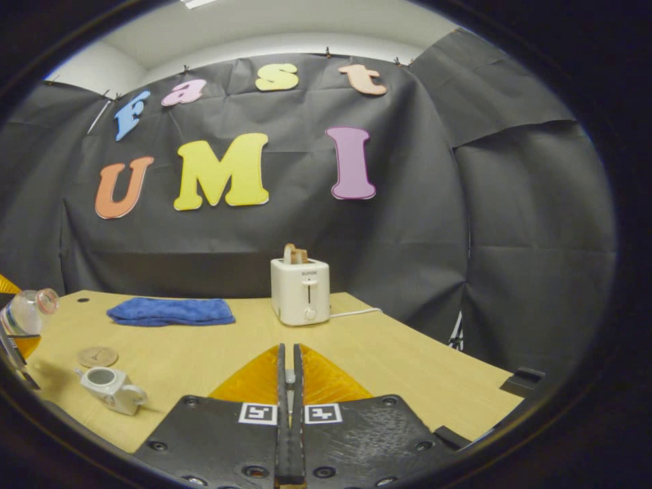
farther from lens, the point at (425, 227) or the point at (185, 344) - the point at (425, 227)
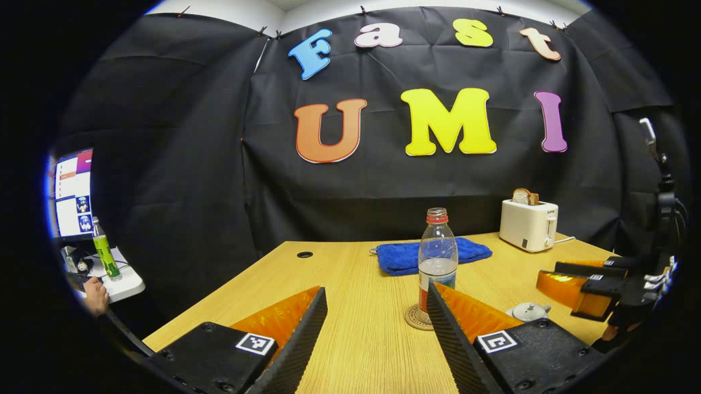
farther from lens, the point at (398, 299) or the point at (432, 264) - the point at (398, 299)
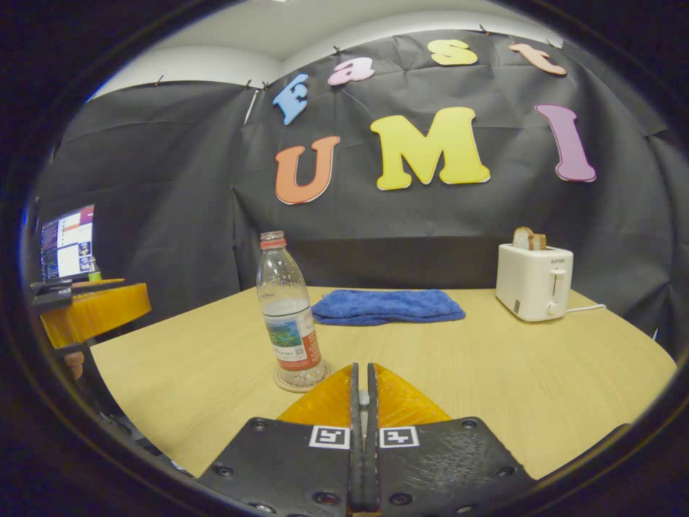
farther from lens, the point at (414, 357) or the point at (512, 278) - the point at (512, 278)
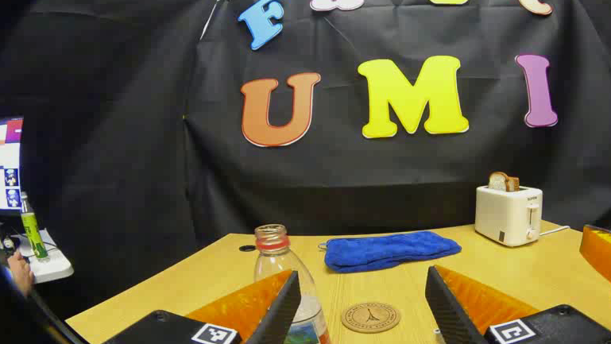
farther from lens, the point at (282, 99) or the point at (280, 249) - the point at (282, 99)
